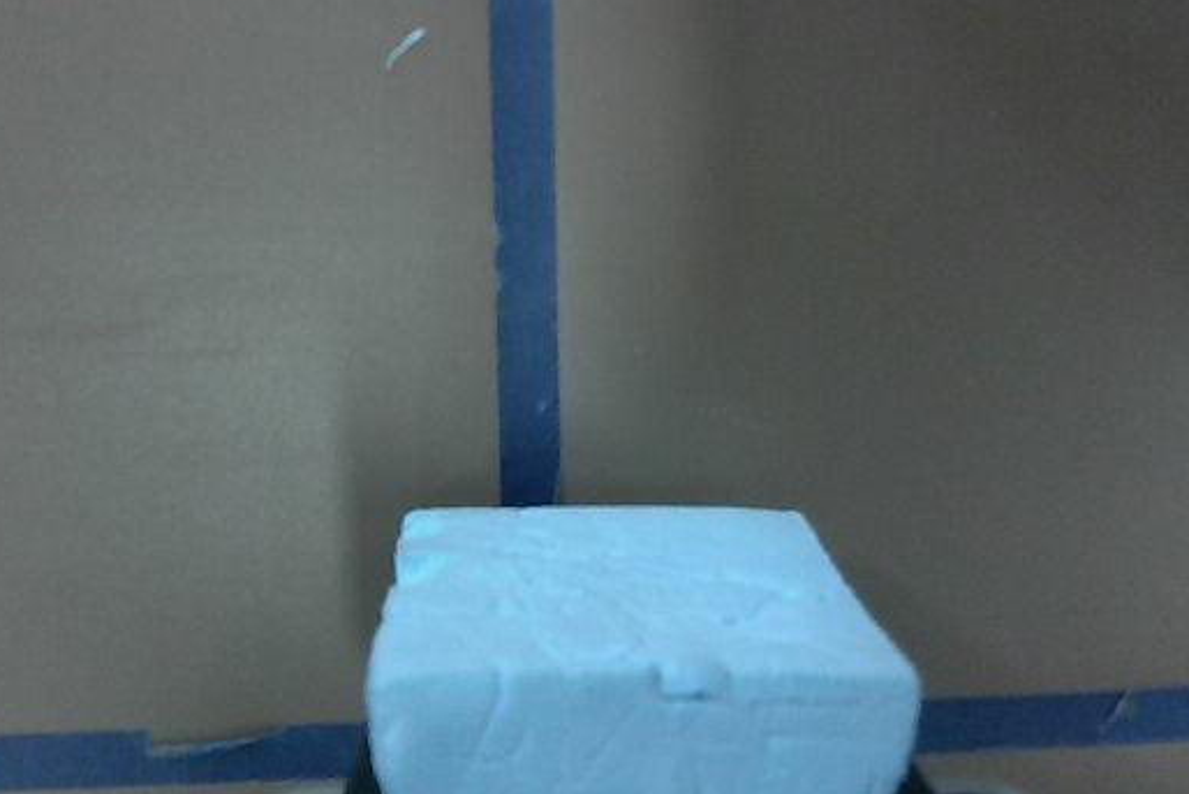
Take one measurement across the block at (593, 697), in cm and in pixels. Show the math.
Real size ~ 5.9 cm
Opposite edges: (368, 697), (917, 697)
Size in pixels = 917 - 368 = 549 px
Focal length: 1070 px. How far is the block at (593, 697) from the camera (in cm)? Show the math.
Depth = focal length * real size / size in pixels = 1070 * 5.9 / 549 = 11.5 cm
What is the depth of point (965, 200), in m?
0.174
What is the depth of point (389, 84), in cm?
16.8
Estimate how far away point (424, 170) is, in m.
0.170
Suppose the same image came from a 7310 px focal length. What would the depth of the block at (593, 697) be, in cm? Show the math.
Depth = focal length * real size / size in pixels = 7310 * 5.9 / 549 = 78.6 cm
